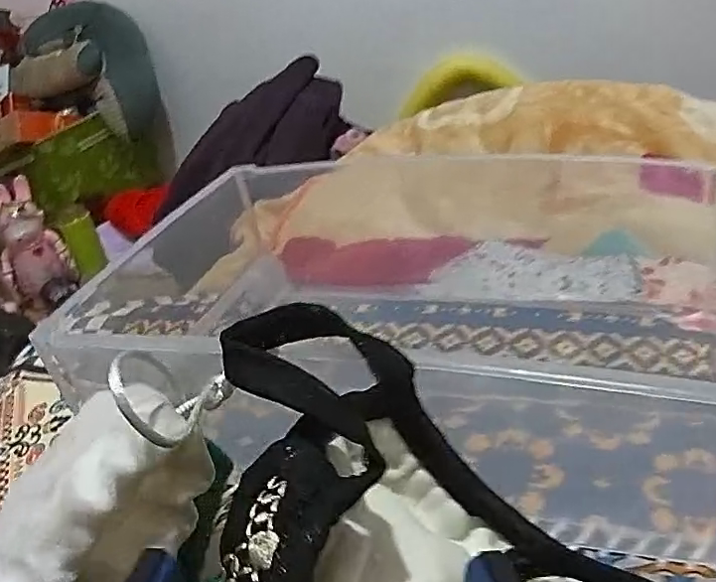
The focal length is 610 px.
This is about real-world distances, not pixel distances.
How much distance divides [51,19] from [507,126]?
62.46 inches

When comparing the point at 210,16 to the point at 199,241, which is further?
the point at 210,16

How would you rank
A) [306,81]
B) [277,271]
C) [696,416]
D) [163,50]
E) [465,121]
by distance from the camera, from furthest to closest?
[163,50]
[306,81]
[465,121]
[277,271]
[696,416]

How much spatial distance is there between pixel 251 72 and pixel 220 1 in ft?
0.773

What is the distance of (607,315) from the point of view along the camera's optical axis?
0.931ft

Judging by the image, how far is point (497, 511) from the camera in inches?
5.68

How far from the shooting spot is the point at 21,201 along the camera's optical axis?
1.049 m

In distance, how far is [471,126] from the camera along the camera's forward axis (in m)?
0.811

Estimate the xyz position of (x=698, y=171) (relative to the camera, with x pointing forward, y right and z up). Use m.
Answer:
(0.243, 0.152, 0.060)

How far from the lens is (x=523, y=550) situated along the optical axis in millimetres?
141

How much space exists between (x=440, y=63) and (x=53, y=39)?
3.802ft

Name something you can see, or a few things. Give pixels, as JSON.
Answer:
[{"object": "clear rectangular plastic box", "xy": [435, 313]}]

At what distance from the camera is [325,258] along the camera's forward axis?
0.347 m

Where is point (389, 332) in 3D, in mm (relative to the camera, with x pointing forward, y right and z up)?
(306, 16, -20)

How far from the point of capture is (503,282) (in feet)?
1.017

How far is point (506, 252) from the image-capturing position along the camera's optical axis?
0.302 meters

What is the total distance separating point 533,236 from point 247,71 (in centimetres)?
158.8

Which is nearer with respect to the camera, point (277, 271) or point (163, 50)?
point (277, 271)
